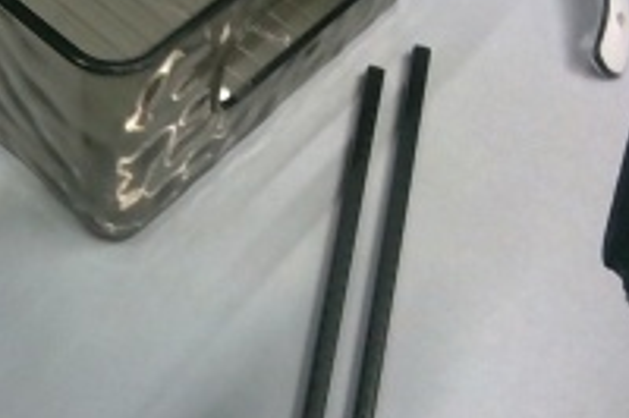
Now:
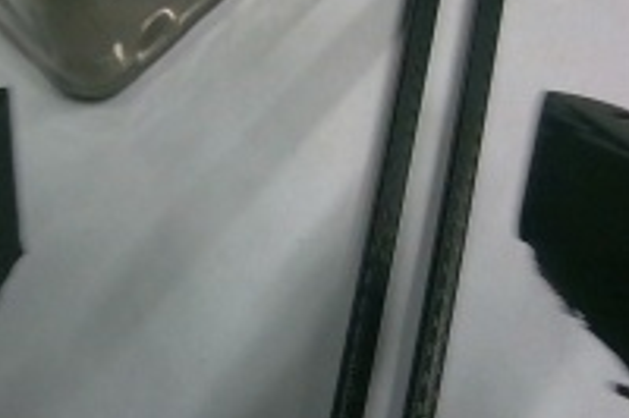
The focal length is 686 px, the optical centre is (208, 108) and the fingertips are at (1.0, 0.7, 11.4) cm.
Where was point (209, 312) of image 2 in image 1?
[199, 402]
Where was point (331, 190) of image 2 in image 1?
[290, 312]
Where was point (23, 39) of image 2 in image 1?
[70, 193]
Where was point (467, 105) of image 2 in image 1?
[385, 252]
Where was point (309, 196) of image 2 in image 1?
[274, 317]
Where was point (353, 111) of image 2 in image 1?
[305, 255]
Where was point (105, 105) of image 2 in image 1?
[123, 243]
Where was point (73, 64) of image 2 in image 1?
[113, 216]
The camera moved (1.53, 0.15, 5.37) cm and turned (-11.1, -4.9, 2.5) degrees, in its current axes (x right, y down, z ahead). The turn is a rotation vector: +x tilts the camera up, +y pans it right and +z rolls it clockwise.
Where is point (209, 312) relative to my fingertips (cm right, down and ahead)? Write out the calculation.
In image 1: (199, 402)
Lens distortion: small
With the camera's turn undone = (199, 402) rotated by (11.1, 4.9, -2.5) degrees = (266, 255)
Shift in x = 266 - 209 = 57 px
Pixels from centre = 266 - 208 = 58 px
Depth = (focal length * move right - pixels from centre * move ahead) / shift = (686 * 1.53 - 58 * 5.37) / 57 = (1049.58 - 311.46) / 57 = 738.12 / 57 = 12.9 cm
Right of the camera = (x - centre x) * depth / focal length = (209 - 208) * 12.9 / 686 = 0.0 cm
Down from the camera = (y - centre y) * depth / focal length = (312 - 108) * 12.9 / 686 = 3.8 cm
Offset = (right, down, depth) - fingertips = (0.0, 3.8, 12.9) - (1.0, 0.7, 11.4) = (-1.0, 3.1, 1.5) cm
Is that point where the fingertips would close? no
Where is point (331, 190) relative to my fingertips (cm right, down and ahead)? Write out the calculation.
In image 1: (290, 312)
Lens distortion: small
With the camera's turn undone = (290, 312) rotated by (11.1, 4.9, -2.5) degrees = (352, 171)
Shift in x = 352 - 331 = 21 px
Pixels from centre = 352 - 208 = 144 px
Depth = (focal length * move right - pixels from centre * move ahead) / shift = (686 * 1.53 - 144 * 5.37) / 21 = (1049.58 - 773.28) / 21 = 276.3 / 21 = 13.2 cm
Right of the camera = (x - centre x) * depth / focal length = (331 - 208) * 13.2 / 686 = 2.4 cm
Down from the camera = (y - centre y) * depth / focal length = (190 - 108) * 13.2 / 686 = 1.6 cm
Offset = (right, down, depth) - fingertips = (2.4, 1.6, 13.2) - (1.0, 0.7, 11.4) = (1.4, 0.9, 1.8) cm
Is that point where the fingertips would close? no
